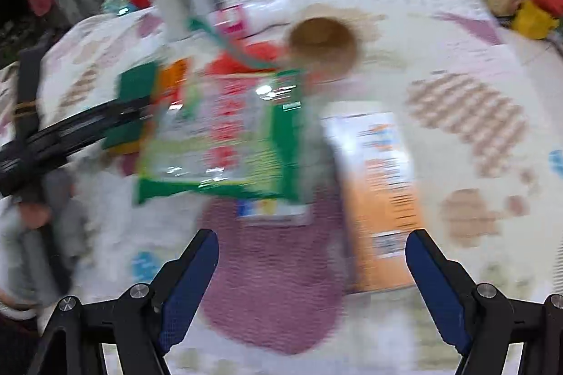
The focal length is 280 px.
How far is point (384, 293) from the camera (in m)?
0.161
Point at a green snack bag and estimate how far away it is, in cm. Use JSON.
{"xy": [223, 137], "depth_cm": 18.1}
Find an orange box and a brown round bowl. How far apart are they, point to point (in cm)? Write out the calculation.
Orange box: at (383, 190), depth ~ 18.1 cm
Brown round bowl: at (324, 42), depth ~ 31.9 cm
Gap across the image ~ 16.6 cm
Depth gap = 31.9 - 18.1 = 13.8 cm
Total distance = sqrt(gap across the image**2 + depth gap**2) = sqrt(16.6**2 + 13.8**2) = 21.6 cm
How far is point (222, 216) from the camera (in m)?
0.204
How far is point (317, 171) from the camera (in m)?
0.219
